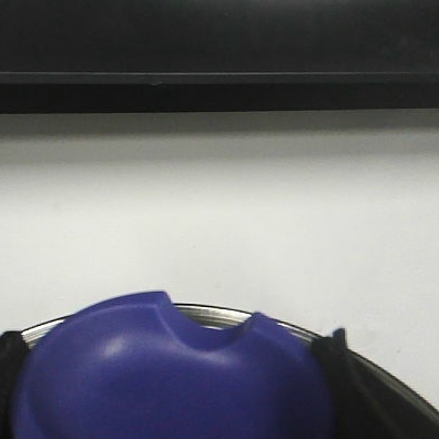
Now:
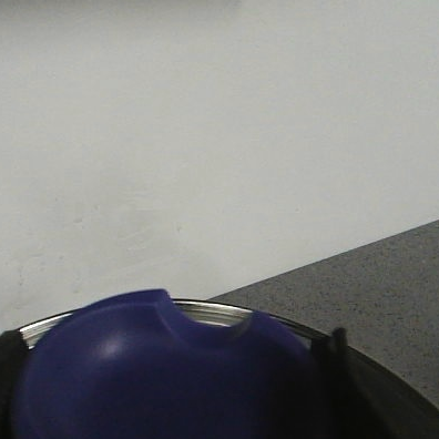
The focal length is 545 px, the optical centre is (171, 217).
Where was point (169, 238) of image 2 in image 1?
[390, 359]
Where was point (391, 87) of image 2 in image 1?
out of view
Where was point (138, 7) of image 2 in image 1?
[402, 174]
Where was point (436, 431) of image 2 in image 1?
on the gripper
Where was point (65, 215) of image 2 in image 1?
[311, 326]
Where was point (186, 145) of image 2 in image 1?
[420, 283]
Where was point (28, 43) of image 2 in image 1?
[314, 196]
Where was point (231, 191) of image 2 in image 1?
out of view
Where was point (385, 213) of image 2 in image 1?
out of view
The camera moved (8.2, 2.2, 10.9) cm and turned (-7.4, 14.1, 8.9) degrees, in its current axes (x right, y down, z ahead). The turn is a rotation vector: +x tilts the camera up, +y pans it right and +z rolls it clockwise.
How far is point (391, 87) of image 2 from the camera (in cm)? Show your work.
In image 1: out of view, so can't triangulate
Estimated depth ~ 47.5 cm
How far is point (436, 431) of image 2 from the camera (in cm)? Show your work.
In image 1: it moves with the camera, so can't triangulate
Estimated depth ~ 7.7 cm
